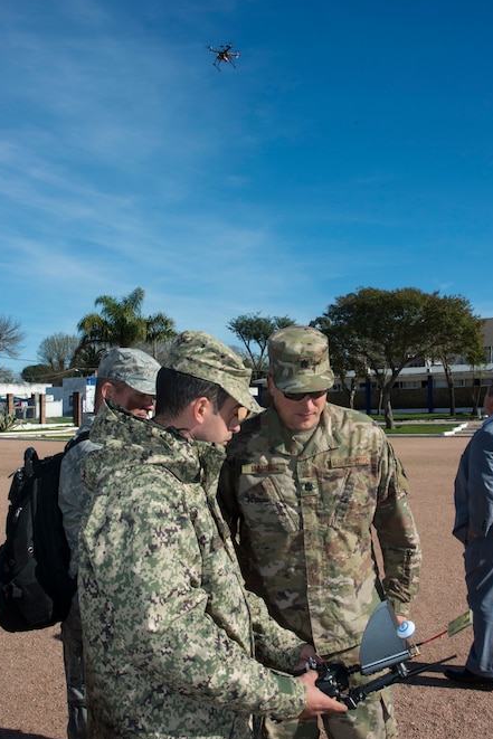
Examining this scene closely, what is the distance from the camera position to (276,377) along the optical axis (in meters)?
2.68

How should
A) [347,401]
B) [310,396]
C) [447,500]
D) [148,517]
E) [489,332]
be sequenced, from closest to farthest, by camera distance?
[148,517] → [310,396] → [447,500] → [347,401] → [489,332]

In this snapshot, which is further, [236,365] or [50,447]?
[50,447]

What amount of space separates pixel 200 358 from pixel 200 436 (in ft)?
0.72

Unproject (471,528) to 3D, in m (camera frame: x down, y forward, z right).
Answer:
(1.00, 4.18, 1.41)

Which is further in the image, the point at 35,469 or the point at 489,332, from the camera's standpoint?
the point at 489,332

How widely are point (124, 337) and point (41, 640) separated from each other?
105ft

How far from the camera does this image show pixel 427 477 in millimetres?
13015

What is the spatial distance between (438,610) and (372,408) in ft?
149

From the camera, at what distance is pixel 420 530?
27.6 feet

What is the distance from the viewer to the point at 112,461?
5.68ft

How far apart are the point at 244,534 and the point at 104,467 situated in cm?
114

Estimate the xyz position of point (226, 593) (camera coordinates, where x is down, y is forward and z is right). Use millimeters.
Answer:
(591, 1779, -53)

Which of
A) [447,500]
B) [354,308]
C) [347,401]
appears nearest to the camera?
[447,500]

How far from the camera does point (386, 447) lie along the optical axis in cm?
278

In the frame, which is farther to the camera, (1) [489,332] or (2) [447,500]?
(1) [489,332]

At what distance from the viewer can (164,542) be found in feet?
5.18

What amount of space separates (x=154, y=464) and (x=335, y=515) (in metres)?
1.17

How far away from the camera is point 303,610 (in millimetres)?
2602

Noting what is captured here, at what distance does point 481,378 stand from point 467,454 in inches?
1699

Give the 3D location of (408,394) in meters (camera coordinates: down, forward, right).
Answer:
(1.84, 49.45, 12.05)

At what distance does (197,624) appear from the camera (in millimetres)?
1587

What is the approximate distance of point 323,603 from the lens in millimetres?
2578
